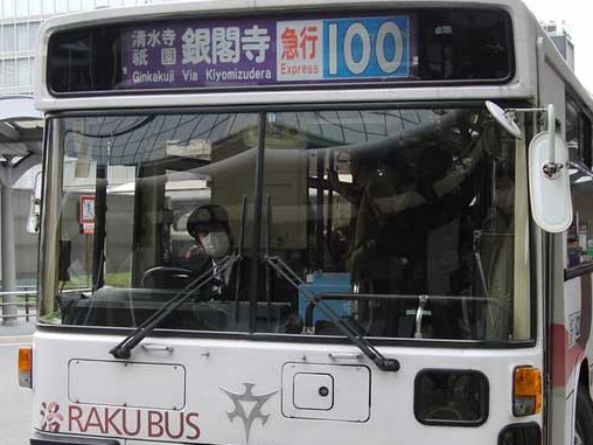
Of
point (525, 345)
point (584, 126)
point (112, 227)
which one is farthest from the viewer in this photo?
point (584, 126)

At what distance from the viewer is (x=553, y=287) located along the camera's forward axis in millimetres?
4633

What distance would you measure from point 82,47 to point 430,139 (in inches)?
68.5

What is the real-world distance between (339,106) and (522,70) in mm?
792

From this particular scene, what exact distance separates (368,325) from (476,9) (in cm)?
140

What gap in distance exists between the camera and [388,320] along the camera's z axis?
13.9 ft

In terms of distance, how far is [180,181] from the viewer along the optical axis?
185 inches

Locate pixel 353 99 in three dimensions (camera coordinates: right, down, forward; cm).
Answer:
(24, -53, 439)

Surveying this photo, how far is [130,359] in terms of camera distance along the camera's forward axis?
4.49 m

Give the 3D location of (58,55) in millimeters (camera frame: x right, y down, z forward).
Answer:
(-1126, -791, 4911)

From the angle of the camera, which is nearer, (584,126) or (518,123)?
(518,123)

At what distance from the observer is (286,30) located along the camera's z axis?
4514mm

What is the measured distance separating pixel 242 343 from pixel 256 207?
0.60 meters

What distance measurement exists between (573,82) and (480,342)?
6.86 feet

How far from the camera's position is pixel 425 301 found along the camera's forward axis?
4188 millimetres

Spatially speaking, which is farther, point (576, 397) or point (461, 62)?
point (576, 397)

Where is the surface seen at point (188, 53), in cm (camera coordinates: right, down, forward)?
(-49, -77, 467)

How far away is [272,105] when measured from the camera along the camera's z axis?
4.48 meters

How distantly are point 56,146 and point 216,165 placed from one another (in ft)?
2.73

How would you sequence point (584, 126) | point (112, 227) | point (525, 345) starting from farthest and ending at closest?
point (584, 126), point (112, 227), point (525, 345)

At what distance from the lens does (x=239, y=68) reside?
4.56 metres

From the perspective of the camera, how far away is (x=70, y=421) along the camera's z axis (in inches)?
182

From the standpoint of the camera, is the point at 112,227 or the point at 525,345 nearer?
the point at 525,345
